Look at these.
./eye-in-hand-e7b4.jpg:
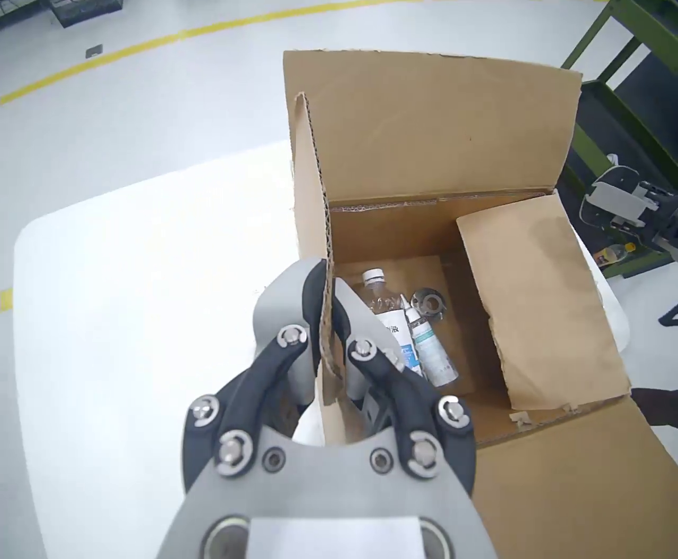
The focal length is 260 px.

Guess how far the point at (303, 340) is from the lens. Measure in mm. 95 mm.
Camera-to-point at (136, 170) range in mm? 1183 mm.
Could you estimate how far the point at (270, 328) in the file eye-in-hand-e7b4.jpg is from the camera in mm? I'd say 101 mm.
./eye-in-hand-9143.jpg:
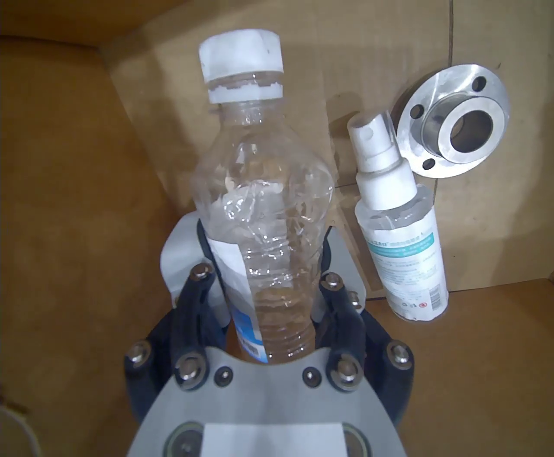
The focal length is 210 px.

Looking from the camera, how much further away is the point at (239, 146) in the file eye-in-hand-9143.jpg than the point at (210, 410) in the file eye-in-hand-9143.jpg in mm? About 22 mm further away.
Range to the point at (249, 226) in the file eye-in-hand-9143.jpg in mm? About 82 mm from the camera.
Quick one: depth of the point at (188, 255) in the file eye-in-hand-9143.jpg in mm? 94 mm from the camera.
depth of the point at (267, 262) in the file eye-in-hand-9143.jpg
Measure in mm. Looks like 91 mm.
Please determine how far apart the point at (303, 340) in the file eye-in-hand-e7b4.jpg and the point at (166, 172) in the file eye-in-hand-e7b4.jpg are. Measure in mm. Looks like 1446 mm.
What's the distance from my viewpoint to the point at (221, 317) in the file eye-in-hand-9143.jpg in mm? It's roughly 92 mm from the lens.
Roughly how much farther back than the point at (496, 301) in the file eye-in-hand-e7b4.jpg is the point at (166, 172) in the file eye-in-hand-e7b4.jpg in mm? 900 mm.
